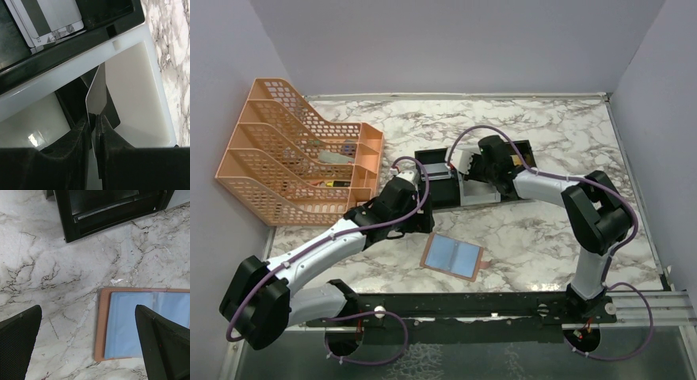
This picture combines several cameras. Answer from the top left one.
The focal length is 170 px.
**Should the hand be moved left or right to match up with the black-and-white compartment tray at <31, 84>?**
Left.

